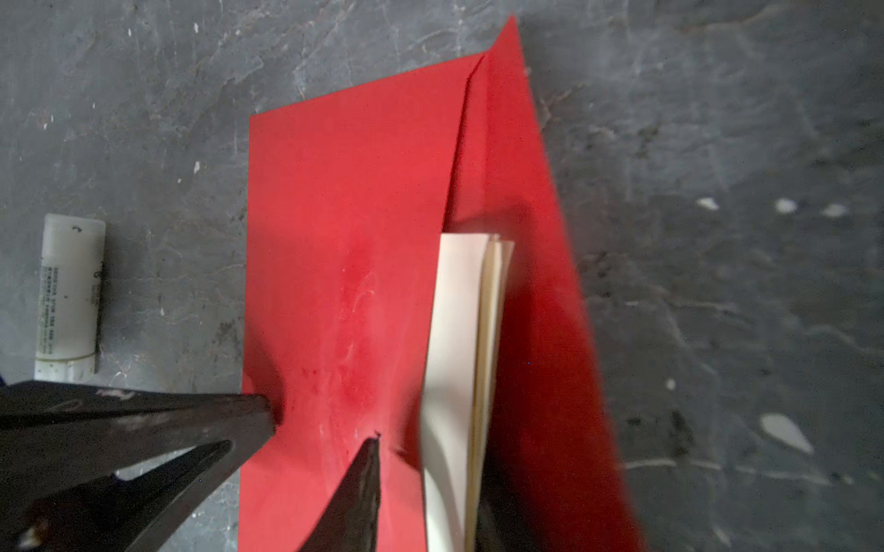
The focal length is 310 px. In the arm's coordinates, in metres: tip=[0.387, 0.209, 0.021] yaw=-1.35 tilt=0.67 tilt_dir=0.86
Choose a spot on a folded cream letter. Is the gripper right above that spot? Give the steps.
Folded cream letter: pixel (462, 334)
Where the gripper would land: (420, 451)
Offset right in the picture: about 0.015 m
Offset up in the picture: about 0.035 m
Picture right, in the arm's axes = (cos(yaw), sin(yaw)) = (cos(-1.35), sin(-1.35)) = (0.219, -0.976)
Picture up, in the arm's axes = (-sin(yaw), cos(yaw)) = (0.976, 0.219)
Move = offset right * picture right + offset up * picture up = 0.015 * (0.219, -0.976) + 0.035 * (0.976, 0.219) = (0.037, -0.007) m
Target = tip + move = (0.387, 0.209) + (0.037, -0.007) = (0.424, 0.202) m
Length of the move = sqrt(0.037^2 + (-0.007)^2) = 0.038 m
Lined up (within 0.02 m)? 0.038 >= 0.02, so no
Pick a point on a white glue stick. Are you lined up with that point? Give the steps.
White glue stick: pixel (70, 291)
Where the gripper would land: (420, 451)
Offset right in the picture: about -0.231 m
Offset up in the picture: about 0.049 m
Picture right, in the arm's axes = (cos(yaw), sin(yaw)) = (cos(-1.35), sin(-1.35)) = (0.219, -0.976)
Picture up, in the arm's axes = (-sin(yaw), cos(yaw)) = (0.976, 0.219)
Move = offset right * picture right + offset up * picture up = -0.231 * (0.219, -0.976) + 0.049 * (0.976, 0.219) = (-0.003, 0.236) m
Target = tip + move = (0.387, 0.209) + (-0.003, 0.236) = (0.384, 0.445) m
Length of the move = sqrt((-0.003)^2 + 0.236^2) = 0.236 m
Lined up (within 0.02 m)? 0.236 >= 0.02, so no
